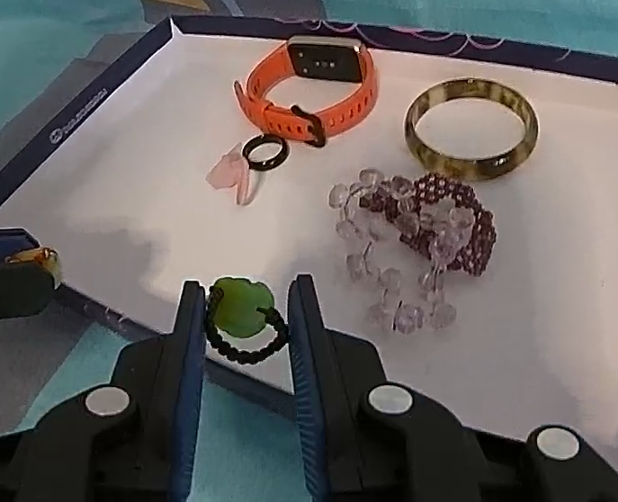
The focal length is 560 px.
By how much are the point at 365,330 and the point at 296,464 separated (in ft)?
0.17

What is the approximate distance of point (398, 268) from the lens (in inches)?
8.14

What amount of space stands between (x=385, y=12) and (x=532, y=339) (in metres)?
0.22

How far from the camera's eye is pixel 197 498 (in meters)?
0.17

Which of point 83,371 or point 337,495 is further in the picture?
point 83,371

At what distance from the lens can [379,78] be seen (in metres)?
0.27

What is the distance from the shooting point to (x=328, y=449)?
7.9 cm

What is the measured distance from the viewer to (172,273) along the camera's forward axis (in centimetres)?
22.5

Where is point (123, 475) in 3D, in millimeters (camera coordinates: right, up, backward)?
(-25, -33, -71)

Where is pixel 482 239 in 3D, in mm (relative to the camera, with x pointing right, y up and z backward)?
(62, 3, -191)

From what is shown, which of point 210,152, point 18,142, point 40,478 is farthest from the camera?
point 18,142

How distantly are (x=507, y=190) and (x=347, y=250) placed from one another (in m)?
0.07

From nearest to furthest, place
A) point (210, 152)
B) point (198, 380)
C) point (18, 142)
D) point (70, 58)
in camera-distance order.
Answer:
point (198, 380), point (210, 152), point (18, 142), point (70, 58)

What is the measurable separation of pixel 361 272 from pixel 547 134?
0.11 m

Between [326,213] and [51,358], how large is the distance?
0.13 meters

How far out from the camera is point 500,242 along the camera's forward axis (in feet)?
0.67

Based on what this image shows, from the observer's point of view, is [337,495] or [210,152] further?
[210,152]

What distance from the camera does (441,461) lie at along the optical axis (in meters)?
0.07

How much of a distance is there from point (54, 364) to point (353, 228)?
0.13 meters

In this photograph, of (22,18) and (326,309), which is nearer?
(326,309)

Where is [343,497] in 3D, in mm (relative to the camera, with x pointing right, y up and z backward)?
(6, -36, -74)

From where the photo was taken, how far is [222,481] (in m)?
0.17

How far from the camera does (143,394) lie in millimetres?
87
